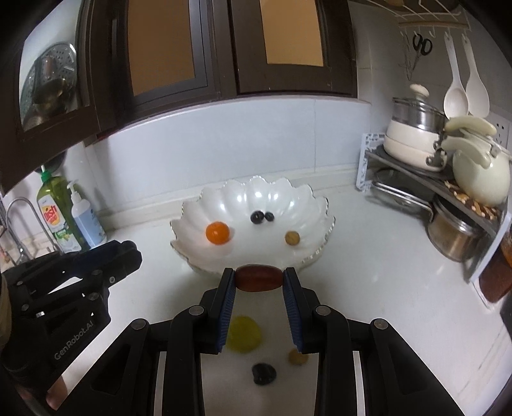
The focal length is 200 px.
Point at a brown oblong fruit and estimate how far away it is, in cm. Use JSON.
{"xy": [251, 277], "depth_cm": 11.4}
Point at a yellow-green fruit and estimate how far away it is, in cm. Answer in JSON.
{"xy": [244, 332], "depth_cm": 18.8}
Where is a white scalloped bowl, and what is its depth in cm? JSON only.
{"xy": [297, 211], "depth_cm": 38.7}
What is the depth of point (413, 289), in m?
0.23
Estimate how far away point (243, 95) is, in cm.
41.1
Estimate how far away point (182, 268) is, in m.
0.33
